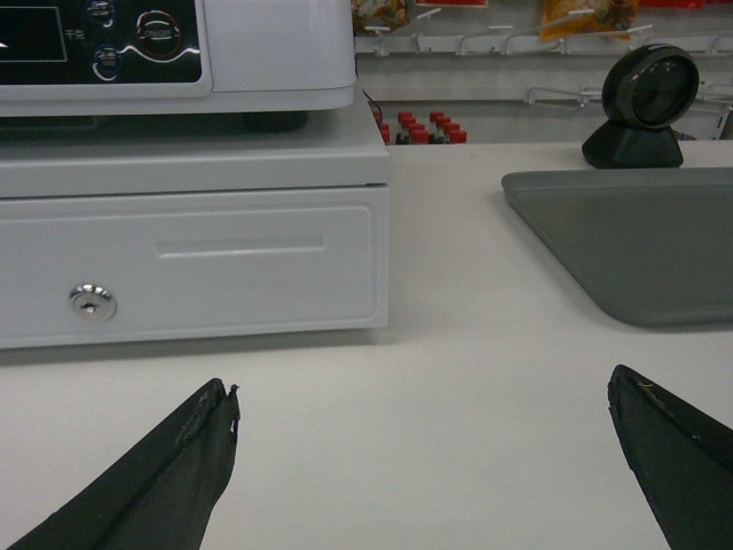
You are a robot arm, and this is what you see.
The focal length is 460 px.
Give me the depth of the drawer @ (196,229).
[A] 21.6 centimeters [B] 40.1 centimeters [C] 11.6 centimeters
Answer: A
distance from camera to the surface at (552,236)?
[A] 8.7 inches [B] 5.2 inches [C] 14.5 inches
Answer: C
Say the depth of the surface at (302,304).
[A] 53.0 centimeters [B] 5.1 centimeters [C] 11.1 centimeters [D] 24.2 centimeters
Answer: D
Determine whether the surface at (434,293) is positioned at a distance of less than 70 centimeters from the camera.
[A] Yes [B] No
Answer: A
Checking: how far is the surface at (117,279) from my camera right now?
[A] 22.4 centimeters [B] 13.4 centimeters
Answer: A
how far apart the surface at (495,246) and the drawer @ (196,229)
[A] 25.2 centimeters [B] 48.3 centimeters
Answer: A
